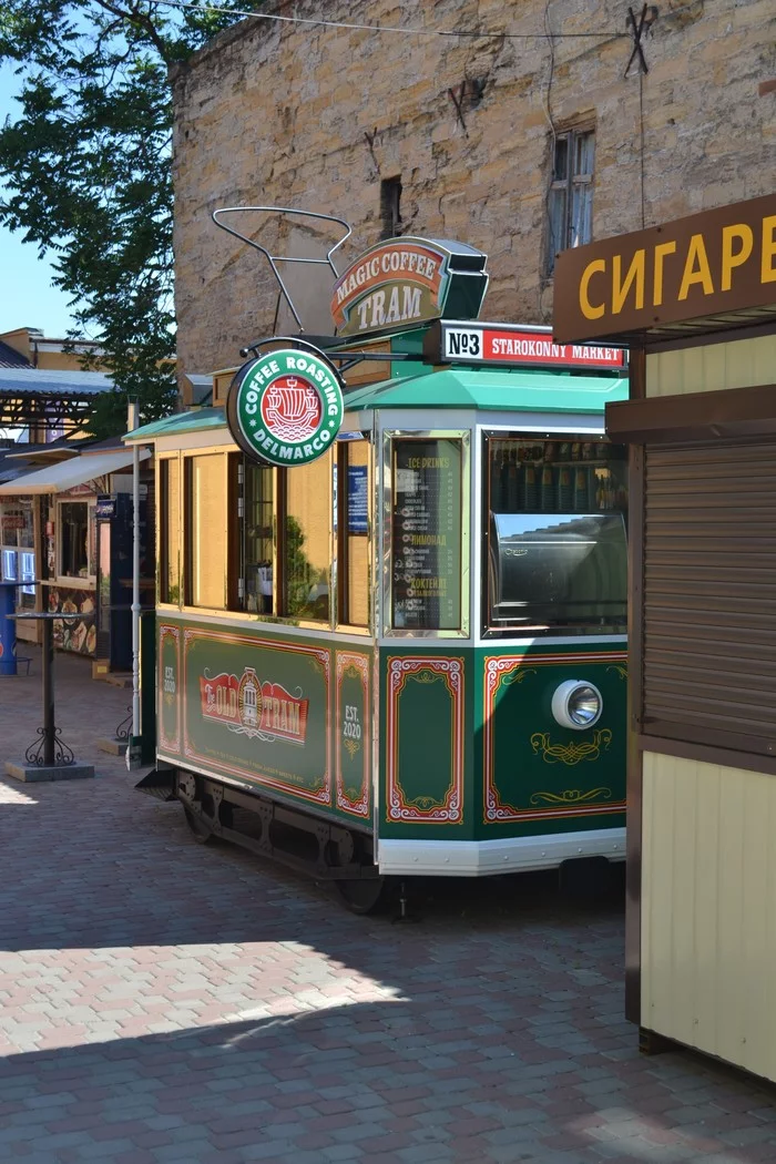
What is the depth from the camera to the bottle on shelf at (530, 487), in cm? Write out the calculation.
Edges: (530, 464), (530, 511)
True size across the view ≈ 23.0 cm
Apparent size = 511 - 464 = 47 px
Focal length ≈ 1450 px
Distance = focal length × true size / apparent size = 1450 × 23.0 / 47 = 709.6 cm
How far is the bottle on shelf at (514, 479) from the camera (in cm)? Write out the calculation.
Edges: (515, 448), (515, 509)
True size across the view ≈ 29.7 cm
Apparent size = 509 - 448 = 61 px
Distance = focal length × true size / apparent size = 1450 × 29.7 / 61 = 706.0 cm
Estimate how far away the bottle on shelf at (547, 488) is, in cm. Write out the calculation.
Edges: (546, 465), (547, 512)
True size across the view ≈ 23.0 cm
Apparent size = √((547 - 546)² + (512 - 465)²) = 47 px
Distance = focal length × true size / apparent size = 1450 × 23.0 / 47 = 709.6 cm
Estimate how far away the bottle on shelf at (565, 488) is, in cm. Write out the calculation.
Edges: (565, 465), (565, 512)
True size across the view ≈ 23.4 cm
Apparent size = 512 - 465 = 47 px
Distance = focal length × true size / apparent size = 1450 × 23.4 / 47 = 721.9 cm
